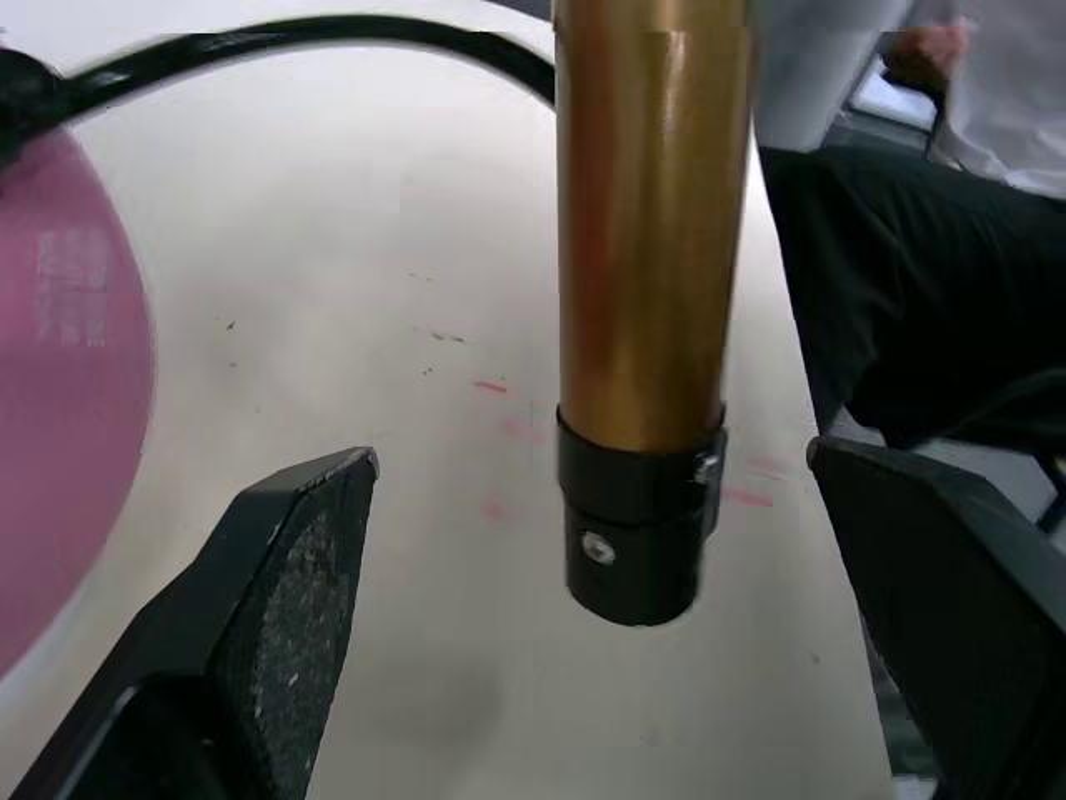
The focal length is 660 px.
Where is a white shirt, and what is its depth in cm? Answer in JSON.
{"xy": [1001, 134], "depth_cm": 81.4}
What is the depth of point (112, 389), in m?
0.128
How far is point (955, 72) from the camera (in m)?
0.827
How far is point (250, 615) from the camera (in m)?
0.060
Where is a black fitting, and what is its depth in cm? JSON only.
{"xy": [642, 512], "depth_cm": 9.3}
